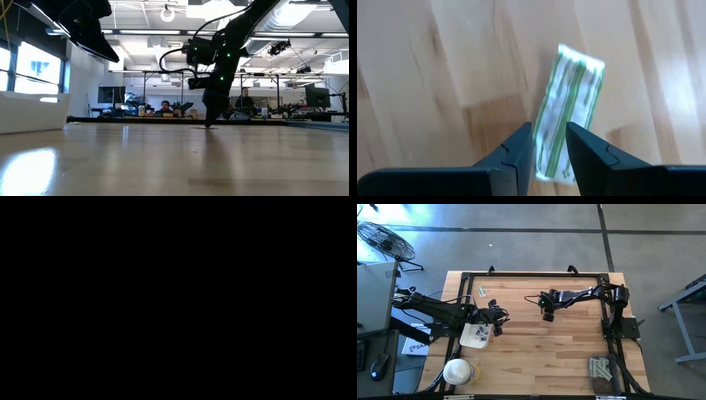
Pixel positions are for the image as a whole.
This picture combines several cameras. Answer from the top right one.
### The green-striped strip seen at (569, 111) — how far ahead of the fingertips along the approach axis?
1.3 centimeters in the pointing direction.

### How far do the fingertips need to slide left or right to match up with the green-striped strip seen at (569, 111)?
My estimate is 1.2 centimeters right.

